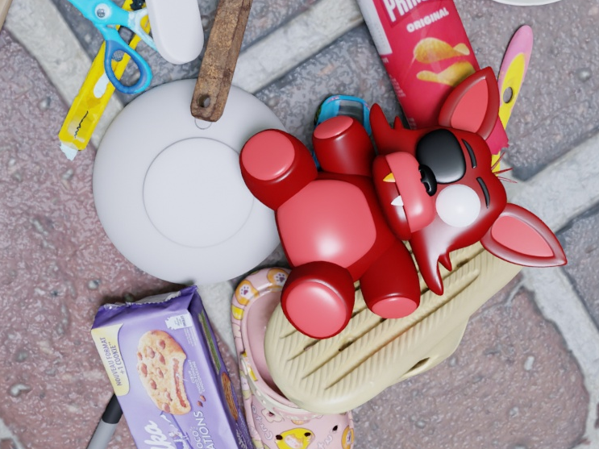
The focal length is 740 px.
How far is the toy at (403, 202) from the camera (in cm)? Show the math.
Edge pixels: (283, 313), (551, 230)
Real size ≈ 20.5 cm
Apparent size = √((551 − 283)² + (313 − 230)²) = 281 px
Distance from the camera = focal length × real size / apparent size = 740 × 20.5 / 281 = 54.0 cm
